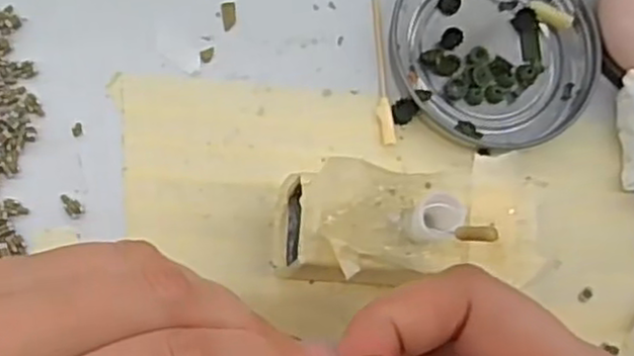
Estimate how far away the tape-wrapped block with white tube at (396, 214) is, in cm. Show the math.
Edge pixels: (275, 218), (537, 230)
True size ≈ 8.7 cm
Size in pixels = √((537 - 275)² + (230 - 218)²) = 262 px
Focal length ≈ 710 px
Distance = focal length · true size / size in pixels = 710 · 8.7 / 262 = 23.6 cm
